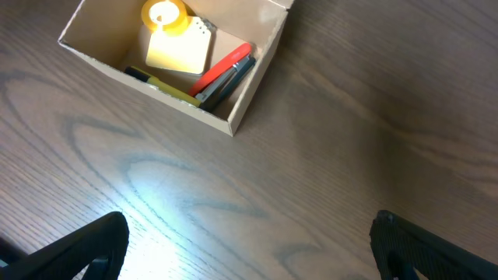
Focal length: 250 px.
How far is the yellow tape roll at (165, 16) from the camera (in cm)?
32.6
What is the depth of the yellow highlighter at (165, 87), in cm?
32.6
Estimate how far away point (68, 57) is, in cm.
34.5
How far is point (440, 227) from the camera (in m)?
0.333
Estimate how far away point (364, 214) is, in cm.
33.3
